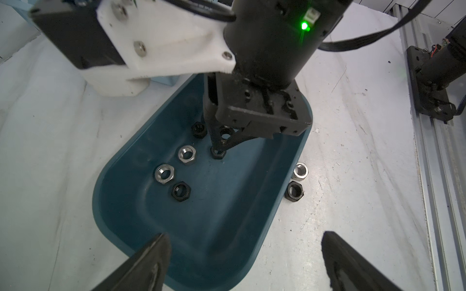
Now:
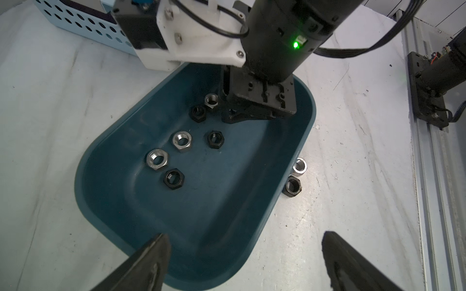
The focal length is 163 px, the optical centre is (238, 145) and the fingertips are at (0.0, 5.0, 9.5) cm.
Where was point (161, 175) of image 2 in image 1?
[169, 188]
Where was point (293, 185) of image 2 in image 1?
[296, 190]
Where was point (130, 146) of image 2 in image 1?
[140, 163]
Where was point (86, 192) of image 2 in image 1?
[102, 209]
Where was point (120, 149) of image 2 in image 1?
[130, 167]
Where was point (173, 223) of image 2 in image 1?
[182, 233]
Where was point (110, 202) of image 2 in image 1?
[124, 217]
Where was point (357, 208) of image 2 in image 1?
[361, 208]
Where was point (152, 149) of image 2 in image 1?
[160, 164]
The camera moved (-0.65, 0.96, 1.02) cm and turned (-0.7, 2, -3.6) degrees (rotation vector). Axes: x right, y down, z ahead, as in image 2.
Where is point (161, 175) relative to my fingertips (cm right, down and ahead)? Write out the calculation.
Match in image 1: (169, 188)
Lens distortion: small
With the camera's turn undone = (169, 188) rotated by (0.7, -2, 3.6) degrees = (160, 182)
Parallax in y = 182 − 175 = 7 px, too small to triangulate
Depth by eye ≈ 19.6 cm
Right of the camera ≈ -9.3 cm
Down from the camera ≈ 3.4 cm
From the fingertips = (right, down, depth) − fingertips = (-9.3, 3.4, 19.6) − (0.0, 5.0, 9.5) = (-9.3, -1.6, 10.1) cm
Between the fingers? no
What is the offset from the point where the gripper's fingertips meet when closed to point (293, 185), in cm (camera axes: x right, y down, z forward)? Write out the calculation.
Match in image 1: (296, 190)
Lens distortion: small
With the camera's turn undone = (296, 190) rotated by (0.7, -2, 3.6) degrees = (287, 191)
Parallax in x = 287 − 293 = -6 px, too small to triangulate
Depth by eye ≈ 22.7 cm
Right of the camera ≈ 7.6 cm
Down from the camera ≈ 5.3 cm
From the fingertips = (right, down, depth) − fingertips = (7.6, 5.3, 22.7) − (0.0, 5.0, 9.5) = (7.6, 0.3, 13.2) cm
Between the fingers? no
